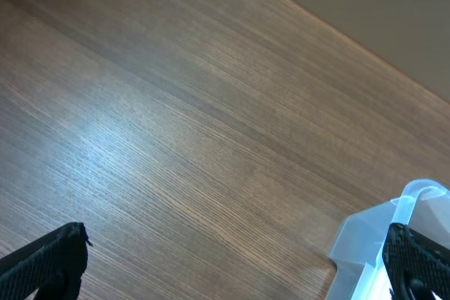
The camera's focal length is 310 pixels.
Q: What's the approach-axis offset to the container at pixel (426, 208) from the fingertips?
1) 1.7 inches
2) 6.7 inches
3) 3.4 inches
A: 2
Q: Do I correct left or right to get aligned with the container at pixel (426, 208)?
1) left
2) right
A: 2
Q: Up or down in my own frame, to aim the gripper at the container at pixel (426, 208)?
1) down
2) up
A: 1
